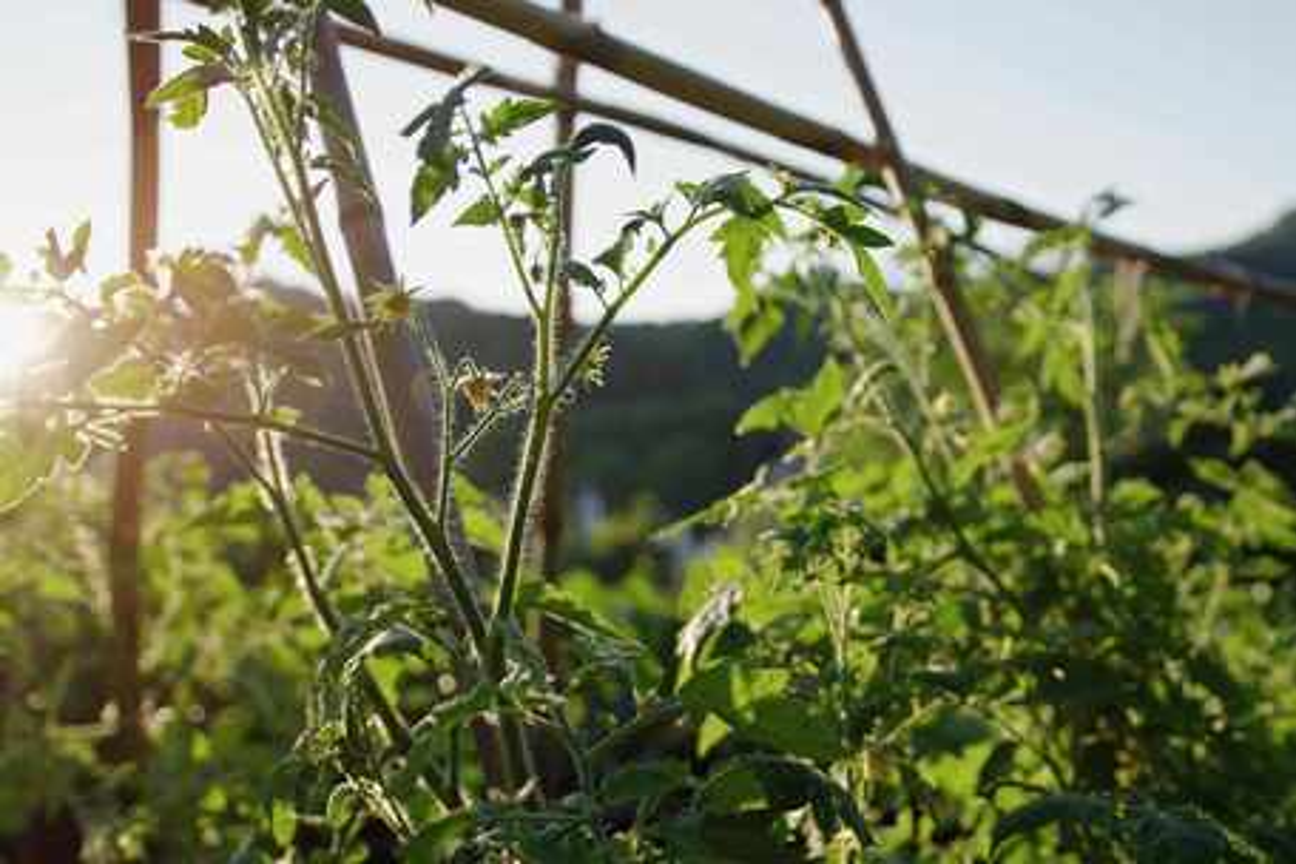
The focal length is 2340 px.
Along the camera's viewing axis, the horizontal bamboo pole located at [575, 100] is 2.84 meters out.
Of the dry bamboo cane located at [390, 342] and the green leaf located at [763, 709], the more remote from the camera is the dry bamboo cane.
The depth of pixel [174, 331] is 2.23 meters.
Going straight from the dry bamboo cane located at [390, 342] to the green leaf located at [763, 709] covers 0.67 meters.
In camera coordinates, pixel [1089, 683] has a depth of 2.82 meters.
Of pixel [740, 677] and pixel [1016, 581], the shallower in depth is pixel [740, 677].
